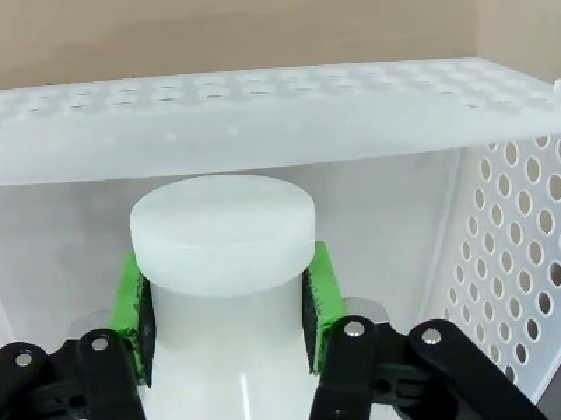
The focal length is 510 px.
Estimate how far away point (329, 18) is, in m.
0.15
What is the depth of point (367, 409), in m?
0.08
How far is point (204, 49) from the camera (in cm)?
15.3
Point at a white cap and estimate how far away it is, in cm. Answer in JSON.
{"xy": [216, 234], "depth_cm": 12.3}
